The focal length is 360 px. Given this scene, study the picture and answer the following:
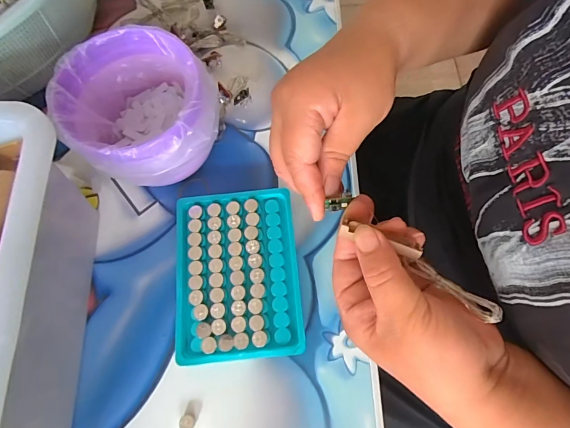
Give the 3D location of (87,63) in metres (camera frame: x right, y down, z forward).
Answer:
(-0.154, -0.118, 0.285)

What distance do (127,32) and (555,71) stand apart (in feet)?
0.939

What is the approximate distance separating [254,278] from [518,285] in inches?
6.85

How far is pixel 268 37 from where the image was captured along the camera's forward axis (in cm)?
38.4

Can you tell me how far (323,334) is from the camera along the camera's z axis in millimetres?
283

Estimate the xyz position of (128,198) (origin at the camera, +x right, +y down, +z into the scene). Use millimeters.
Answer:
(-141, -14, 329)

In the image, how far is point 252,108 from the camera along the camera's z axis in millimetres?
354

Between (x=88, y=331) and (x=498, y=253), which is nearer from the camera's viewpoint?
(x=498, y=253)

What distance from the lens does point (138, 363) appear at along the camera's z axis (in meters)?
0.285

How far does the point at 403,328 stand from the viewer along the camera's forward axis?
0.619 feet

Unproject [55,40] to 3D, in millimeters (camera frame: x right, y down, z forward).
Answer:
(-200, -151, 319)

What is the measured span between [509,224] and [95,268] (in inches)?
12.25

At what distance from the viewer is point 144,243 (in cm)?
31.6

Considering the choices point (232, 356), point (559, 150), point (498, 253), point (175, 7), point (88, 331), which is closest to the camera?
point (559, 150)

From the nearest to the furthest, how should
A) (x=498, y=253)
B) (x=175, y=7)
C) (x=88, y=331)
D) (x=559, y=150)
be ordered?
(x=559, y=150) < (x=498, y=253) < (x=88, y=331) < (x=175, y=7)

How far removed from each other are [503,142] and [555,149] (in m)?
0.029

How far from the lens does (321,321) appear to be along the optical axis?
0.286 metres

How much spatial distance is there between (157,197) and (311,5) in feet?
0.890

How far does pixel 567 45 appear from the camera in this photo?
0.181 meters

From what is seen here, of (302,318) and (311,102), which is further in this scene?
(302,318)

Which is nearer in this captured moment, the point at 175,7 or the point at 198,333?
the point at 198,333

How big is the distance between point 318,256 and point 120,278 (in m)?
0.169

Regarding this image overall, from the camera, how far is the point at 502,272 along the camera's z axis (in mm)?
207
